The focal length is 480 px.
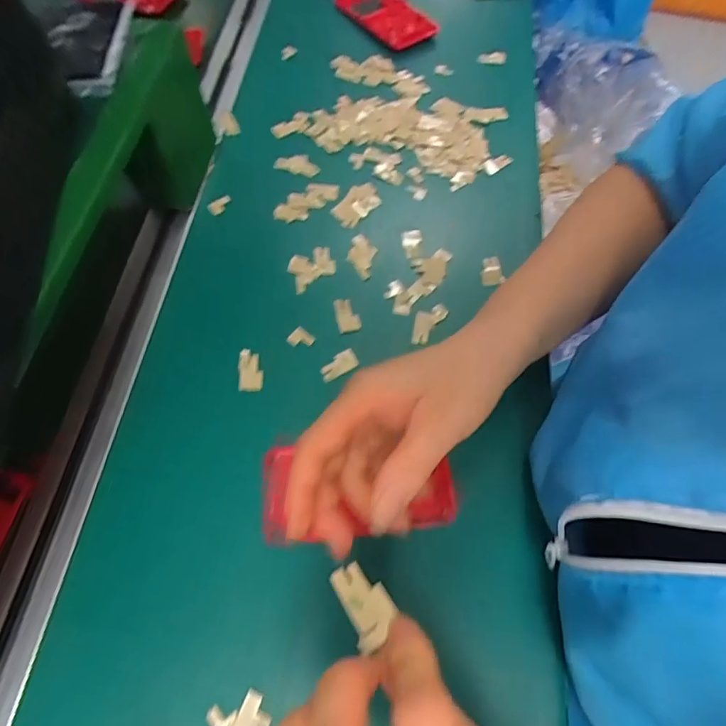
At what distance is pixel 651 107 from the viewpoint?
0.674 m

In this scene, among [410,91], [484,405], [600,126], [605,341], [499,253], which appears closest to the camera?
[484,405]

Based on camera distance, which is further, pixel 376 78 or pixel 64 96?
pixel 376 78

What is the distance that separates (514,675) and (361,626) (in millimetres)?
156

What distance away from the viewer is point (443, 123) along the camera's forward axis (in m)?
0.467

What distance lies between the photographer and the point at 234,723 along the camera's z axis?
263 mm

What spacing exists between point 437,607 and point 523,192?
35.0 centimetres

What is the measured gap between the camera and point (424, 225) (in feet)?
1.367

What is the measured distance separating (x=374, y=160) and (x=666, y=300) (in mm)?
301

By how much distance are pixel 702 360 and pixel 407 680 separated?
179 millimetres

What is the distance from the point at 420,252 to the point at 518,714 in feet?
1.068

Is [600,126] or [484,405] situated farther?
[600,126]

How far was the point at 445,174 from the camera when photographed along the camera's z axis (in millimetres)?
444

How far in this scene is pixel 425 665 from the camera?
6.26 inches

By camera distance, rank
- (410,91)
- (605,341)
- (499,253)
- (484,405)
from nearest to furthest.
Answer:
(484,405) → (605,341) → (499,253) → (410,91)

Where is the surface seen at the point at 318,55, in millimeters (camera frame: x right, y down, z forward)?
(-48, -335, 523)

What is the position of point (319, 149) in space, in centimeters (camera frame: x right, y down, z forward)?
(-4.2, -20.4, 46.0)

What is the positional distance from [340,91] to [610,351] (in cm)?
40.2

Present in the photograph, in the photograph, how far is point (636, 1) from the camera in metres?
0.758

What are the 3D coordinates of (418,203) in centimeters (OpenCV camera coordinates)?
(5.0, -14.2, 42.8)

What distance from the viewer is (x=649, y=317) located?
0.245 m

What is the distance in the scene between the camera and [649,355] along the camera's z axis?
0.777 ft

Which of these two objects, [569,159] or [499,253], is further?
[569,159]
